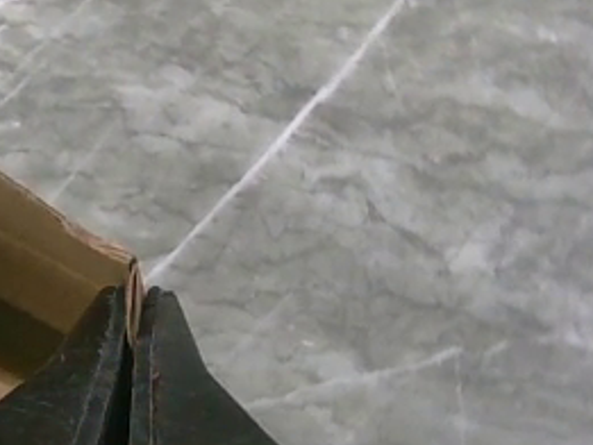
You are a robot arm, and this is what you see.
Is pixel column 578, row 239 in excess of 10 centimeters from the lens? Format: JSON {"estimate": true}
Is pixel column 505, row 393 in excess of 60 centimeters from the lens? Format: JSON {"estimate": false}
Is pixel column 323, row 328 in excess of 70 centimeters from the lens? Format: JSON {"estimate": false}
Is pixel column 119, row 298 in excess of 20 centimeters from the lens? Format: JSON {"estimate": false}
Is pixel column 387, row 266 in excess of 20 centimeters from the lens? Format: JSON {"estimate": true}
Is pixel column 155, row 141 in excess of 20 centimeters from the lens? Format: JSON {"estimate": true}
